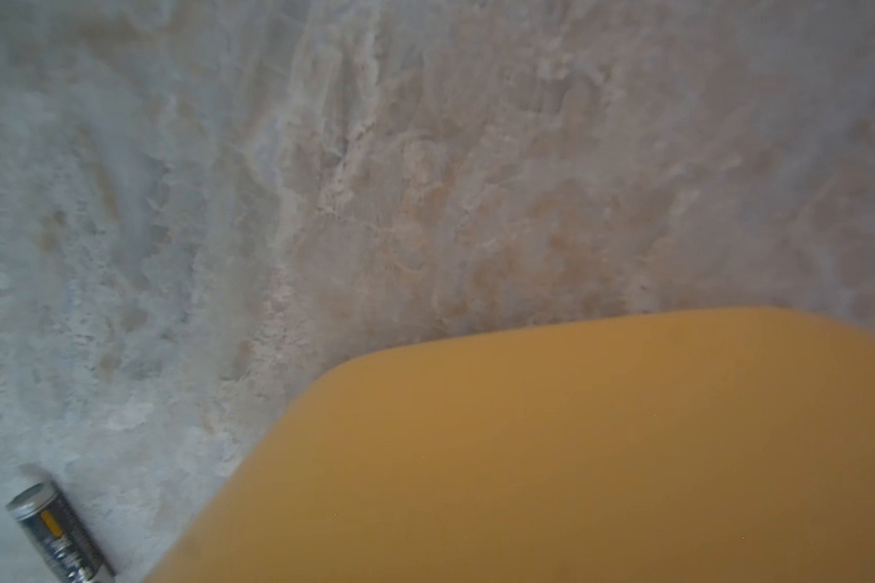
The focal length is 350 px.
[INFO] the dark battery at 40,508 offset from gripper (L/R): left by 5 inches
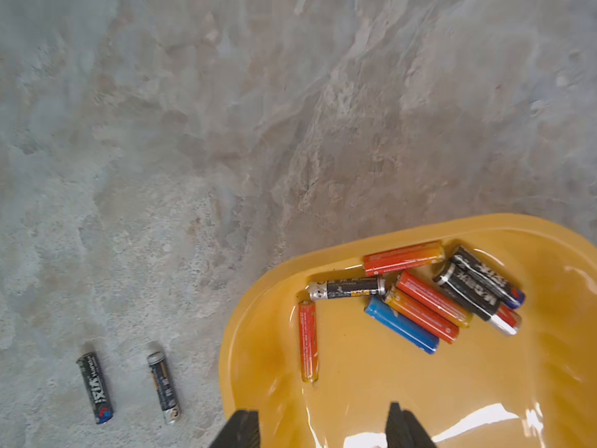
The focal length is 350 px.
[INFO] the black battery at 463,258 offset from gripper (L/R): right by 3 inches
